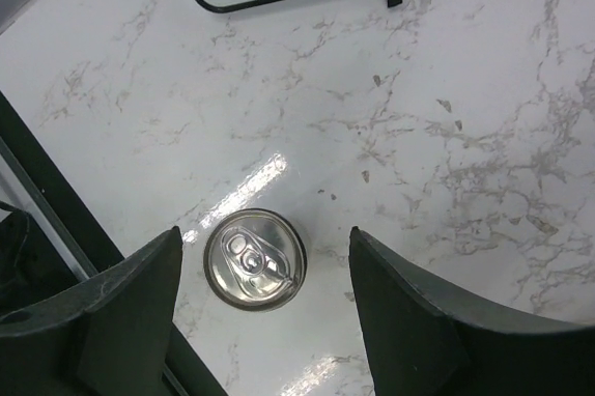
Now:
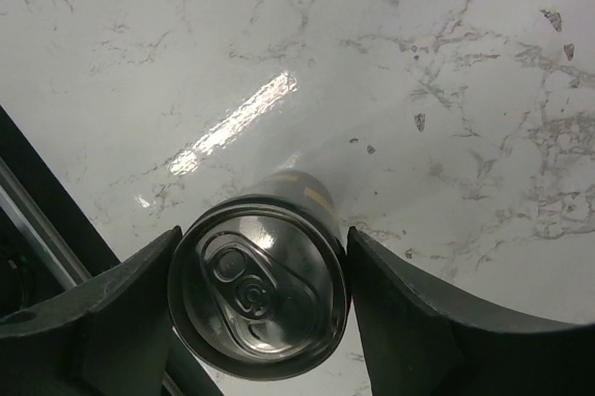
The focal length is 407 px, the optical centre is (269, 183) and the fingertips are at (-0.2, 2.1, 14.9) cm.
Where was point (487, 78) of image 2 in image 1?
[408, 144]
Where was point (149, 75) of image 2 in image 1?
[175, 152]
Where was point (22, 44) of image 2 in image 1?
[84, 134]
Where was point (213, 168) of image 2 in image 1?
[220, 216]
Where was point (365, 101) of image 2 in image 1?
[326, 163]
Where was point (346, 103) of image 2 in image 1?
[314, 165]
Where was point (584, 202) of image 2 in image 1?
[486, 226]
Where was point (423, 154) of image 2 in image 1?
[370, 198]
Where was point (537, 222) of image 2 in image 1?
[456, 242]
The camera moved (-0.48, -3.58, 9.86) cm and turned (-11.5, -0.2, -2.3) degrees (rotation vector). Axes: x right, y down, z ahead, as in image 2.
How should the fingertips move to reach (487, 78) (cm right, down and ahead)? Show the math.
Same point in image 1: (408, 144)
Lens distortion: small
With the camera's turn undone = (408, 144) rotated by (11.5, 0.2, 2.3) degrees = (418, 65)
Shift in x = 418 - 487 = -69 px
Pixels from centre = 418 - 269 = 149 px
Depth = (focal length * move right - pixels from centre * move ahead) / shift = (407 * (-0.48) - 149 * 9.86) / (-69) = (-195.36 - 1469.14) / (-69) = -1664.5 / (-69) = 24.1 cm
Right of the camera: about 13.1 cm
Down from the camera: about -6.3 cm
From the fingertips = (right, down, depth) - fingertips = (13.1, -6.3, 24.1) - (-0.2, 2.1, 14.9) = (13.3, -8.4, 9.2) cm
Between the fingers? no
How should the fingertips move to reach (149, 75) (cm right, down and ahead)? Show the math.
Same point in image 1: (175, 152)
Lens distortion: small
With the camera's turn undone = (175, 152) rotated by (11.5, 0.2, 2.3) degrees = (176, 64)
Shift in x = 176 - 149 = 27 px
Pixels from centre = 176 - 269 = -93 px
Depth = (focal length * move right - pixels from centre * move ahead) / shift = (407 * (-0.48) - (-93) * 9.86) / 27 = (-195.36 - (-916.98)) / 27 = 721.62 / 27 = 26.7 cm
Right of the camera = (x - centre x) * depth / focal length = (149 - 269) * 26.7 / 407 = -7.9 cm
Down from the camera = (y - centre y) * depth / focal length = (75 - 183) * 26.7 / 407 = -7.1 cm
From the fingertips = (right, down, depth) - fingertips = (-7.9, -7.1, 26.7) - (-0.2, 2.1, 14.9) = (-7.7, -9.2, 11.8) cm
Between the fingers? no
